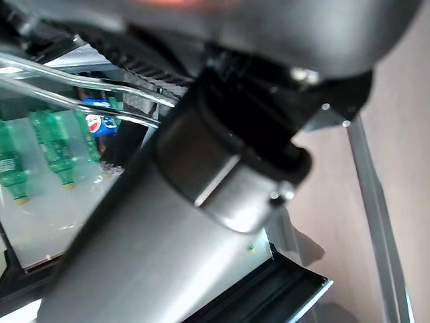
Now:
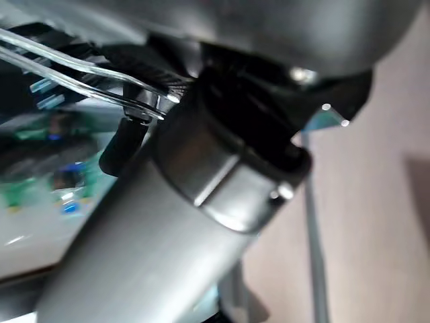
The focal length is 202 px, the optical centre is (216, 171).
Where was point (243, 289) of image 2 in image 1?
[291, 236]
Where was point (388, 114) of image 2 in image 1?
out of view
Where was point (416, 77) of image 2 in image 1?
out of view
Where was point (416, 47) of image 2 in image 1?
out of view
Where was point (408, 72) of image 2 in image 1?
out of view
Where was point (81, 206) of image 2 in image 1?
hidden
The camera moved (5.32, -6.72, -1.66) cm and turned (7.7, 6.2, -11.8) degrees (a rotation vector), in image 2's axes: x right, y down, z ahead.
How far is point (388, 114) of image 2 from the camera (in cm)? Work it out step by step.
In image 1: out of view, so can't triangulate
Estimated depth ≈ 55.6 cm
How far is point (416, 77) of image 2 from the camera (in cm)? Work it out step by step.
In image 1: out of view, so can't triangulate
Estimated depth ≈ 50.0 cm
